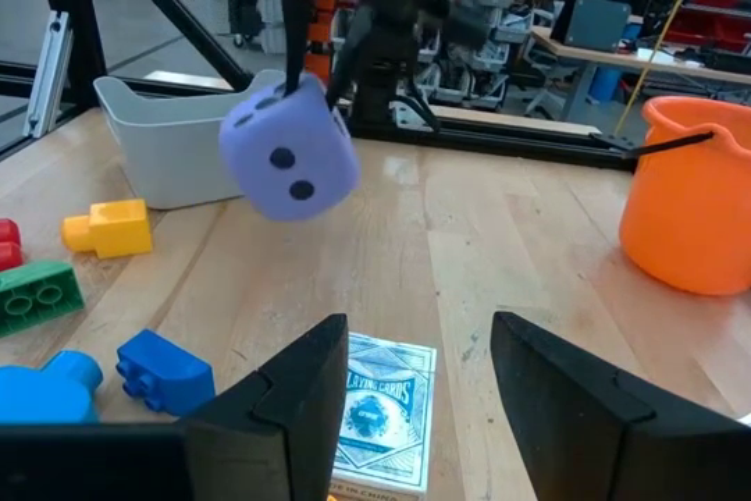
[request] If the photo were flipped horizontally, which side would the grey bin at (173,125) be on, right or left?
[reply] Right.
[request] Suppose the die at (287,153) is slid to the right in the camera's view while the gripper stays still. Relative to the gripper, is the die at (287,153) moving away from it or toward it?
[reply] Toward it.
